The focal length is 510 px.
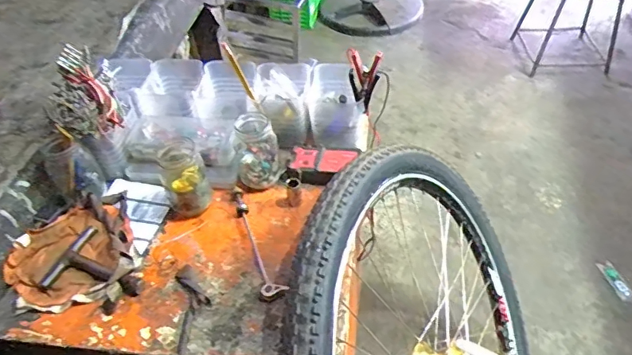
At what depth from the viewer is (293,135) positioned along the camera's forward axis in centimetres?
81.0

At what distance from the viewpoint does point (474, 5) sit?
2034mm

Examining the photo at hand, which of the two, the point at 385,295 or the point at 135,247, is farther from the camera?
the point at 385,295

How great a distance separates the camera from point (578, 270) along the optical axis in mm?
1171

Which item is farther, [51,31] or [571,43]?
[571,43]

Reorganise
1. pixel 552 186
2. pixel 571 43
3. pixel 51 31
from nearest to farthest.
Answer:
1. pixel 51 31
2. pixel 552 186
3. pixel 571 43

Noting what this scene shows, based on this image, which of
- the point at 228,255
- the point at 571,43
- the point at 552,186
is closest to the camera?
the point at 228,255

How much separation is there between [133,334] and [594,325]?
37.18 inches

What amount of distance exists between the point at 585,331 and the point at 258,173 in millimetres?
800

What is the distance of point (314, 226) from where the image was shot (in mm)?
581

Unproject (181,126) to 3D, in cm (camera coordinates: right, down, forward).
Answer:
(-21.4, -8.2, 81.5)

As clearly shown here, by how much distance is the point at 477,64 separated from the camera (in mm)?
1787

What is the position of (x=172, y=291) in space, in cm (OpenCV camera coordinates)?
(-18.0, 14.3, 64.0)

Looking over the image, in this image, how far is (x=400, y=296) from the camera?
3.983 ft

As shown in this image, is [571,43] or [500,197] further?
[571,43]

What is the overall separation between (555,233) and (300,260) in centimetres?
91.8

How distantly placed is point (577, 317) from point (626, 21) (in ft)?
4.419

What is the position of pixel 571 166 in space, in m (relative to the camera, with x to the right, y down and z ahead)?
(0.713, -0.030, 1.425)

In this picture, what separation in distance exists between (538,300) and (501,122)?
63.9cm

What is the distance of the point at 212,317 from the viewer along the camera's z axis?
0.614m

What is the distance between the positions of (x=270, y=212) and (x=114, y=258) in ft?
0.704

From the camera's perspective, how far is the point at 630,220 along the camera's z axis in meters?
1.297

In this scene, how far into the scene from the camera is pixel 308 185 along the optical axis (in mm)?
764
